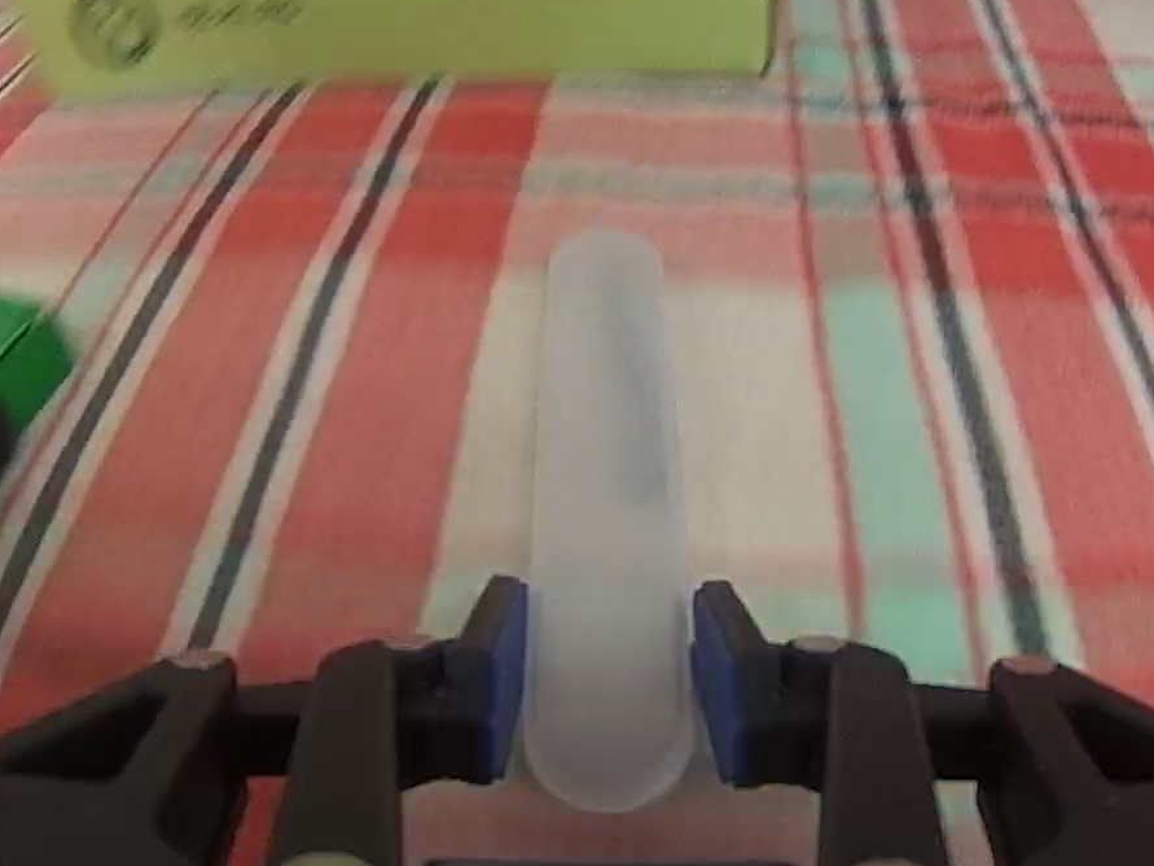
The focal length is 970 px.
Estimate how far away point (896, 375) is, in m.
0.212
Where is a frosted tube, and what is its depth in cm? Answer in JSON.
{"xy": [605, 690], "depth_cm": 13.4}
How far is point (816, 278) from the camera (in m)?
0.238
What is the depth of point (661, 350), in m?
0.204
